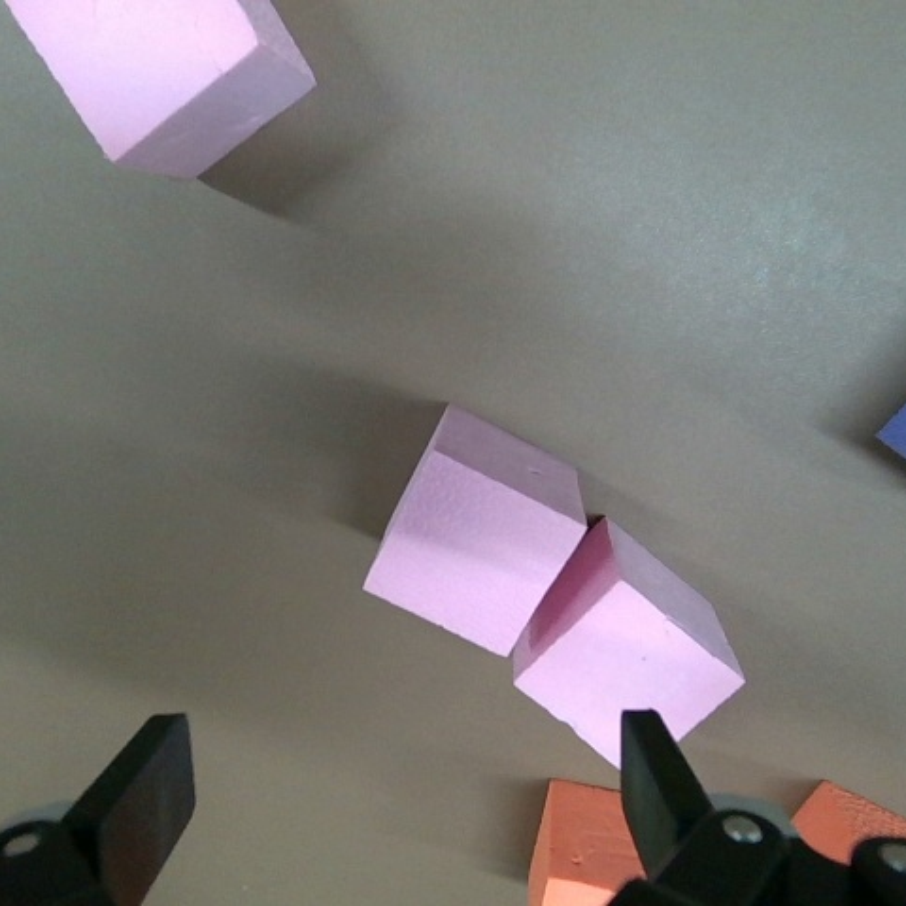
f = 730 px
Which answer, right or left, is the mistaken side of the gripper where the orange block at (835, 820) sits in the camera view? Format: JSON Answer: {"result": "left"}
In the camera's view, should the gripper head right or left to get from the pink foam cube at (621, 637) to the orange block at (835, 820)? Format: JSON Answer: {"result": "right"}
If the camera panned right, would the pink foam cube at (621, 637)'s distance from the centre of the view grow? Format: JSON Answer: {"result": "no"}
